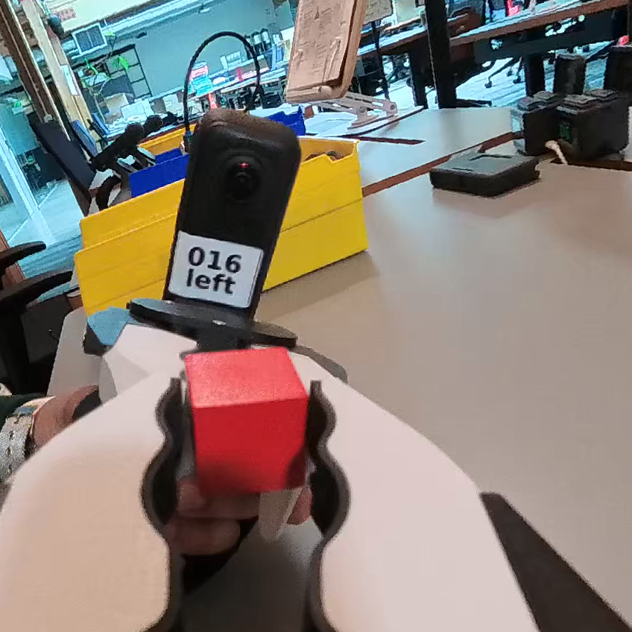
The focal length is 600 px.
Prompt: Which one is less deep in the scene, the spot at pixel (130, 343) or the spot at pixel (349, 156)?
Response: the spot at pixel (130, 343)

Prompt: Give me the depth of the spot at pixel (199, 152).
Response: 0.256 m

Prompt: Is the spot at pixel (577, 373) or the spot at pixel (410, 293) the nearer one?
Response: the spot at pixel (577, 373)

